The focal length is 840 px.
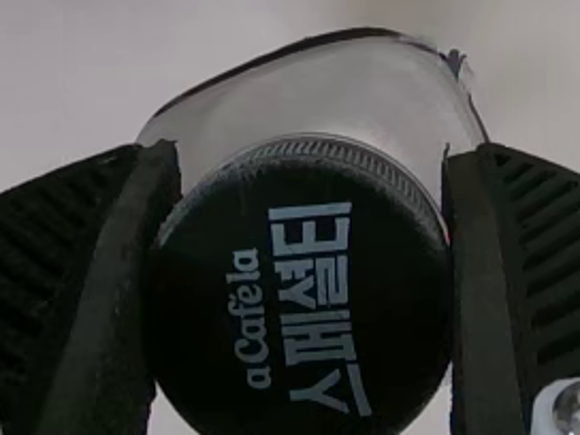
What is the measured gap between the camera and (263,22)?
1.048ft

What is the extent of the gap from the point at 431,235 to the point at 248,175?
0.074 ft

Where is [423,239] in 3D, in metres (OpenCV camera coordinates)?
(0.016, 0.003, 0.098)

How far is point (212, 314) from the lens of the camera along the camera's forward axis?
10.4cm

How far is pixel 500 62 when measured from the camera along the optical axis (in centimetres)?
30.5

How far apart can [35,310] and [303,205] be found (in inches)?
1.21

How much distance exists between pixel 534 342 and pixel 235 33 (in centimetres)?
26.1

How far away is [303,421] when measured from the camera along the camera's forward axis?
10.7 centimetres

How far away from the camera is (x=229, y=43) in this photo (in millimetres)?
323

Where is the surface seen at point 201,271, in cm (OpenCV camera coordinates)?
(-1.0, 0.6, 10.3)

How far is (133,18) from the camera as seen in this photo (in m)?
0.329

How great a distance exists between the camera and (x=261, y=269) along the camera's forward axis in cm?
10.1

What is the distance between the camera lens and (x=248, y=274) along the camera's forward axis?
102 millimetres

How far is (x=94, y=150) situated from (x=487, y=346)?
0.277m

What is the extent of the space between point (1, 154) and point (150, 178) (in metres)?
0.253

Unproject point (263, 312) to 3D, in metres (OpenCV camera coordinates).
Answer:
(-0.003, 0.011, 0.103)

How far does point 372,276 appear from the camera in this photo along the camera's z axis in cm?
10.0
